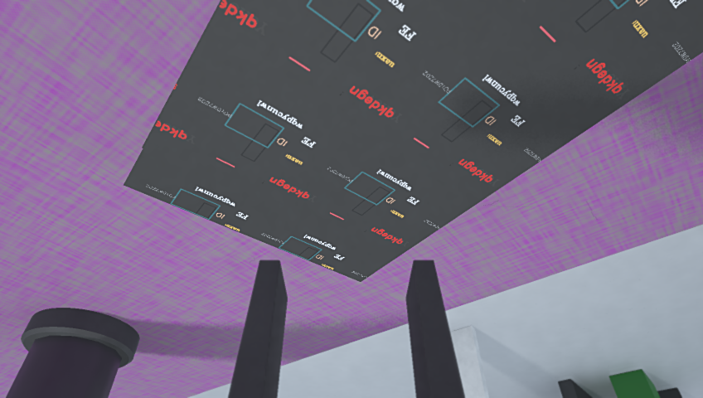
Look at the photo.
fingertip-to-surface at (186, 202) distance (cm): 13.1
fingertips to the book at pixel (391, 111) along approach axis (cm): 8.2
the surface at (81, 309) fingertip range (cm): 33.7
the surface at (109, 203) distance (gripper tips) (cm): 20.5
